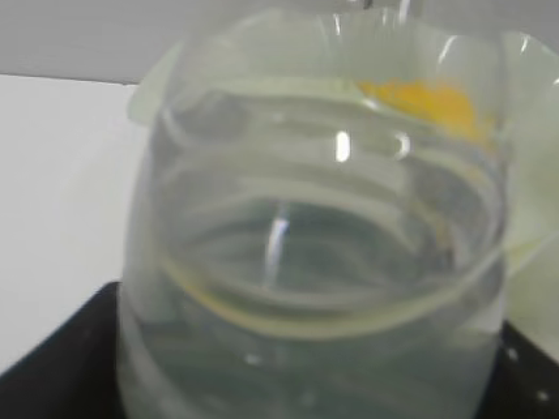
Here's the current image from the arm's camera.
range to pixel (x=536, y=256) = 7.8 inches
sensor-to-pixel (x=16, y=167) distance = 11.2 inches
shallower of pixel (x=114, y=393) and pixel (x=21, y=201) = pixel (x=114, y=393)
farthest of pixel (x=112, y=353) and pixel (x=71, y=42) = pixel (x=71, y=42)
